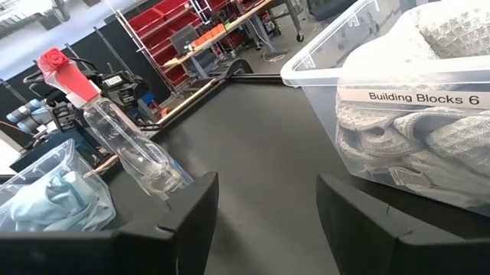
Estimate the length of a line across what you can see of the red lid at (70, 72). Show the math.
True size: about 2.6 cm
Edge pixels: (59, 85), (77, 66)
Apparent size = sqrt((77 - 59)^2 + (85 - 66)^2) = 26 px
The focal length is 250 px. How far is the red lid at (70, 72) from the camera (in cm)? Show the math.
Depth = focal length * true size / apparent size = 250 * 2.6 / 26 = 25.0 cm
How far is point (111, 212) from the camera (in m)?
0.49
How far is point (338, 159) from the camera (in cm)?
31.6
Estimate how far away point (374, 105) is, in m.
0.18
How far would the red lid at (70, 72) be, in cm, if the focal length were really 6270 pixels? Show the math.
Depth = focal length * true size / apparent size = 6270 * 2.6 / 26 = 627.0 cm
